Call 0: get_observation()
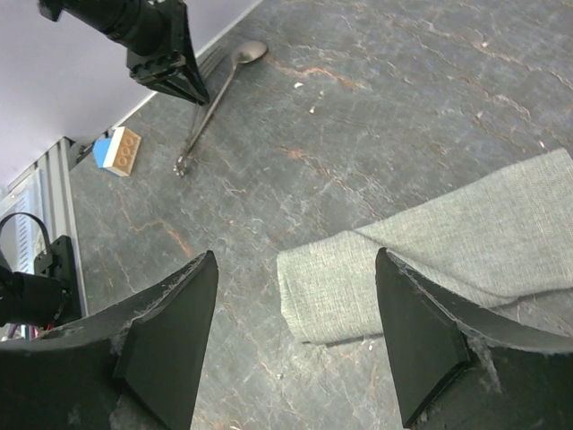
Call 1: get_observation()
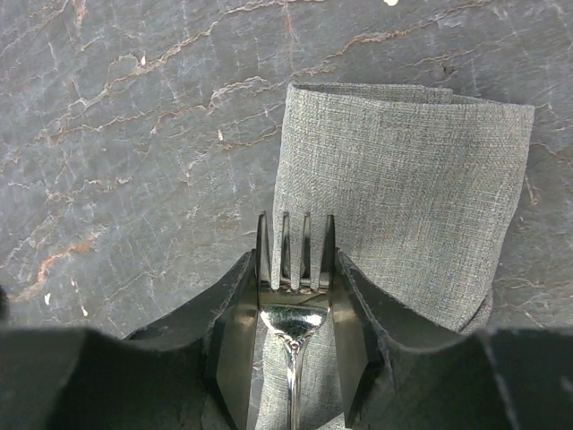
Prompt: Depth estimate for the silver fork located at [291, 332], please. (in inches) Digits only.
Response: 6.1

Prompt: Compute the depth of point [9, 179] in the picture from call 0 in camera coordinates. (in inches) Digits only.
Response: 28.3

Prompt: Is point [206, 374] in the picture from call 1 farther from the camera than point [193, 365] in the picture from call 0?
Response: no

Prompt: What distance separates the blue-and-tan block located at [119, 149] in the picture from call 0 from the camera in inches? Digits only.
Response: 21.7

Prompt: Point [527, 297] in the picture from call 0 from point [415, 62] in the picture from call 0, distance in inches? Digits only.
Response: 10.0

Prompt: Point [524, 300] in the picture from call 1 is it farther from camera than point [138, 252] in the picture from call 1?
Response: no

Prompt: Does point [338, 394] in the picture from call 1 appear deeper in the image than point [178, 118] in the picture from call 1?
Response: no

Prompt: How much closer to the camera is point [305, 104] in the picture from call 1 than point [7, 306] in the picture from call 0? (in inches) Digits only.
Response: 11.3

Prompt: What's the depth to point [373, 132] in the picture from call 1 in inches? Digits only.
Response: 5.8

